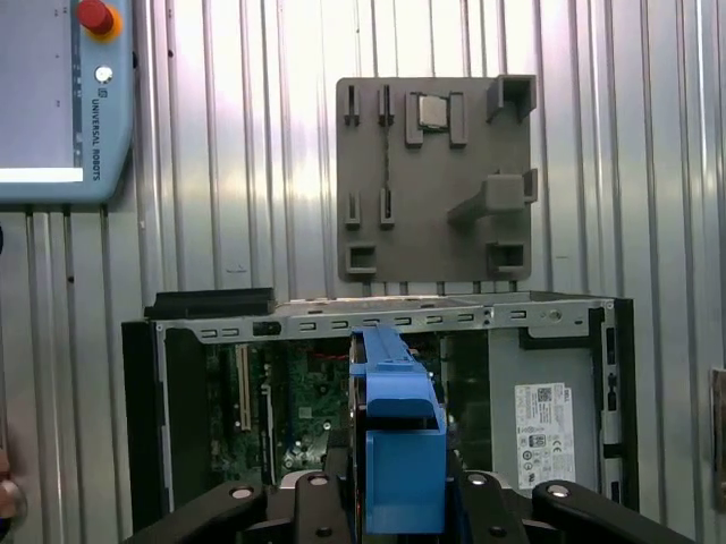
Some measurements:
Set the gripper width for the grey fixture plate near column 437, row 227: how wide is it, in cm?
20.4 centimetres
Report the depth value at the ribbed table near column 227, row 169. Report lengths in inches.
19.0 inches
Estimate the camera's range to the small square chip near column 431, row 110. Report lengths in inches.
18.5 inches
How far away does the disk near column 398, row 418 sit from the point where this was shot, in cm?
12.2 centimetres
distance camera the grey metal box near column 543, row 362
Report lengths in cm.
33.1 centimetres
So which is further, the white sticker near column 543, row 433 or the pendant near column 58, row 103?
the pendant
